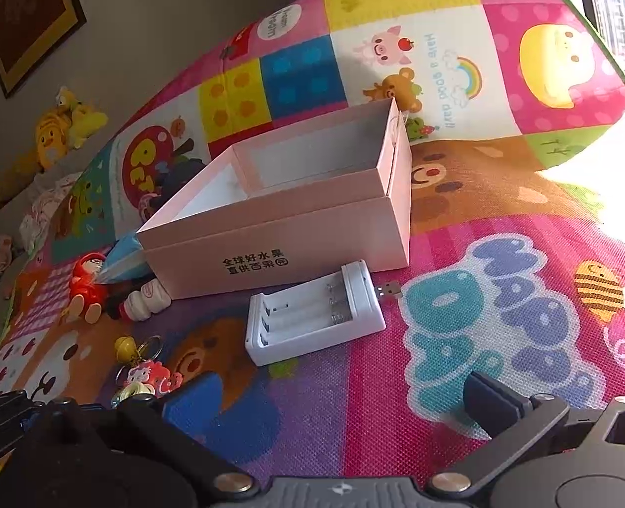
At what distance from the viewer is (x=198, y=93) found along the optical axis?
0.483m

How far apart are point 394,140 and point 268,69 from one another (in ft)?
0.883

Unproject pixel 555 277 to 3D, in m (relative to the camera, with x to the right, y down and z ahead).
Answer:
(0.132, 0.010, 0.170)

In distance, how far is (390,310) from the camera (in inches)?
7.93

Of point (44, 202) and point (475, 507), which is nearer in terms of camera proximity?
point (475, 507)

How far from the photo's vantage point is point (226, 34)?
1.138 m

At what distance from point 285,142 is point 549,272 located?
30.6 cm

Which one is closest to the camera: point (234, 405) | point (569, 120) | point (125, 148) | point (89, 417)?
point (89, 417)

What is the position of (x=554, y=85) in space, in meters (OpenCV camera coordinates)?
(0.301, -0.225, 0.361)

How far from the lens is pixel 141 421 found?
0.074 meters

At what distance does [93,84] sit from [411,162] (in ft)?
5.029

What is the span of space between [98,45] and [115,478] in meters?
1.706

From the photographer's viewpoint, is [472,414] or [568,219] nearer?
[472,414]

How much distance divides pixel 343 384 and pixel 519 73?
428 millimetres

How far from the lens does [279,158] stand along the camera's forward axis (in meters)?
0.412

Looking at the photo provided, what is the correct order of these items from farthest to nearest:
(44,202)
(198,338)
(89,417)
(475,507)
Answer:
(44,202) → (198,338) → (89,417) → (475,507)

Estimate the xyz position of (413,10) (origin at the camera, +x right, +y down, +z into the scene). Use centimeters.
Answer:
(12.0, -31.3, 38.1)

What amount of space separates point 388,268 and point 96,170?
1.842 feet

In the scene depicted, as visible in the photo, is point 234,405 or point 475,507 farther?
point 234,405

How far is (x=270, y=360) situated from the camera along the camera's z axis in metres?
0.198

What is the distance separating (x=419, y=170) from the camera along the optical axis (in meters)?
0.334

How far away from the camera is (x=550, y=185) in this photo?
0.279 m

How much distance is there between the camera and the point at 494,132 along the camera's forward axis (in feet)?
1.284
